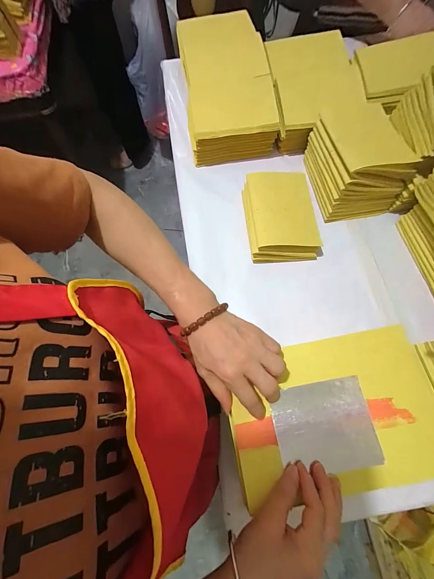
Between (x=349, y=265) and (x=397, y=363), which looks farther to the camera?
(x=349, y=265)

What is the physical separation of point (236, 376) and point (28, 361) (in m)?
0.178

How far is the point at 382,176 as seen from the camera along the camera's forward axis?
1.407 feet

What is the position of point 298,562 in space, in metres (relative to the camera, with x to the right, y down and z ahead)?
(0.071, 0.235, 0.232)

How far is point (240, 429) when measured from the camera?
298 mm

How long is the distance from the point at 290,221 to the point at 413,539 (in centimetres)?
93.7

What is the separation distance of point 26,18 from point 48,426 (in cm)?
141.9

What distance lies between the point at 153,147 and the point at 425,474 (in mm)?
2138

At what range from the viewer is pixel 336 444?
0.969 ft

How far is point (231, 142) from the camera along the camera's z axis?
53.7 centimetres

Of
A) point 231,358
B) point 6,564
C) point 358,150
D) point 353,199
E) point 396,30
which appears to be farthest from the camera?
point 396,30

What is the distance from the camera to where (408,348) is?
320 mm

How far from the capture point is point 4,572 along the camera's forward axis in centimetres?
11.2

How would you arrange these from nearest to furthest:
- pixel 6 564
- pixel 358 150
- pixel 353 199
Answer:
pixel 6 564, pixel 353 199, pixel 358 150

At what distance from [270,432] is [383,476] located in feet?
0.395

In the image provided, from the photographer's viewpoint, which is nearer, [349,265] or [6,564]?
[6,564]

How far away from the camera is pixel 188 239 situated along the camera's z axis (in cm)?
52.6

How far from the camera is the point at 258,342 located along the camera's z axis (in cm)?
28.8

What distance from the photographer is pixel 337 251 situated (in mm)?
508

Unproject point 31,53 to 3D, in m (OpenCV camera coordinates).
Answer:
(-0.634, -0.807, 0.921)

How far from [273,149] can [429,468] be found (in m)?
0.571

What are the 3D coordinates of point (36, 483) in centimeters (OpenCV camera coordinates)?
(-8.7, 9.3, 12.9)

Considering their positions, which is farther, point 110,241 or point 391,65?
point 391,65
